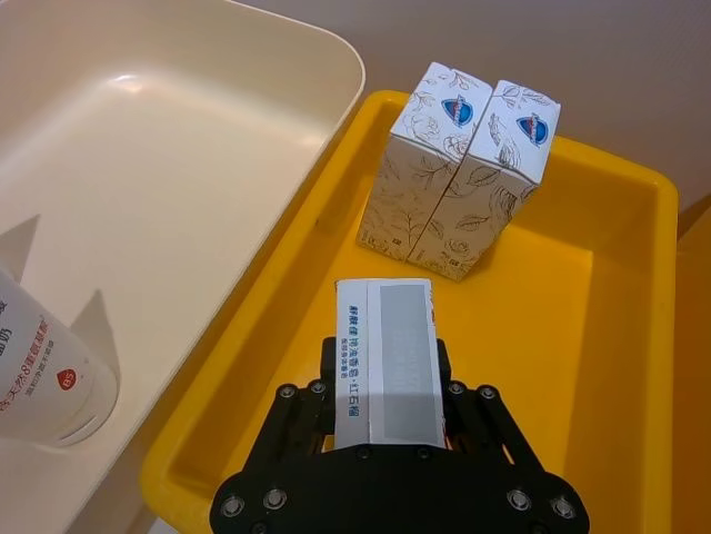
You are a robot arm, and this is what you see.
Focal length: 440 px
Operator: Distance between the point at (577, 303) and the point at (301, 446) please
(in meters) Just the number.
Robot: 0.212
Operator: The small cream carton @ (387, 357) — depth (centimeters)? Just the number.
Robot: 14.5
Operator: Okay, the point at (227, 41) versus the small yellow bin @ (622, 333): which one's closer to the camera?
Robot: small yellow bin @ (622, 333)
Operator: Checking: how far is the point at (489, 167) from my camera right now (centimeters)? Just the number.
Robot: 19.1
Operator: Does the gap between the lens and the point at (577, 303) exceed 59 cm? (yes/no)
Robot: no
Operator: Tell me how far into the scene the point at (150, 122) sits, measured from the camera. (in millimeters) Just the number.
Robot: 339
